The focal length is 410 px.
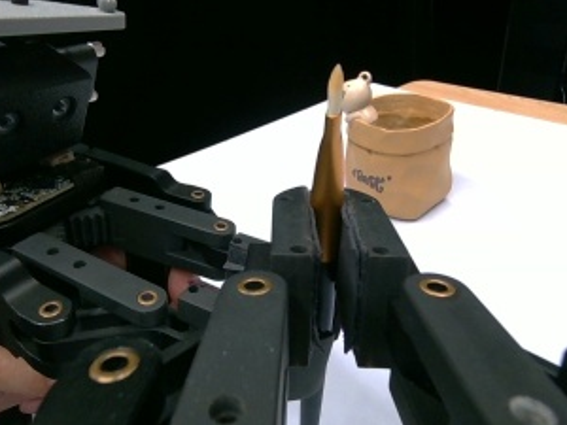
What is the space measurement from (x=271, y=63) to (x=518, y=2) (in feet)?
2.551

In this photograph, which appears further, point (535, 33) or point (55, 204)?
point (535, 33)

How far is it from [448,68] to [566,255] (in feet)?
4.029

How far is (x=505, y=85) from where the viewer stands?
4.256 ft

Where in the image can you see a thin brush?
(326, 170)

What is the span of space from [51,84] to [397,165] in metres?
0.227

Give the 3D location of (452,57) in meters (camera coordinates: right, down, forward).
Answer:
(0.543, -0.498, 1.302)

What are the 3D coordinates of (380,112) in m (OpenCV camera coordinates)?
(0.080, -0.082, 0.334)

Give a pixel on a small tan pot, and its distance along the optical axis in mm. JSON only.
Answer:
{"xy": [401, 155], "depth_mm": 285}

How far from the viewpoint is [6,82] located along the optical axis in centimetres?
10.8

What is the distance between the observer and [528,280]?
0.244 m

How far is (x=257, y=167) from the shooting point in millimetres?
438

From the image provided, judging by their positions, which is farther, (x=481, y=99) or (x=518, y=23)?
(x=518, y=23)

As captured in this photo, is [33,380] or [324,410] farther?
[324,410]

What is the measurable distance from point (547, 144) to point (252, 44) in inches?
28.47

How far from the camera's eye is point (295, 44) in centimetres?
101.3

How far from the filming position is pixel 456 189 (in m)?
0.338

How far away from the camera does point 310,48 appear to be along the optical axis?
104.8 cm

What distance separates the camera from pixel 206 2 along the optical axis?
84.2 centimetres
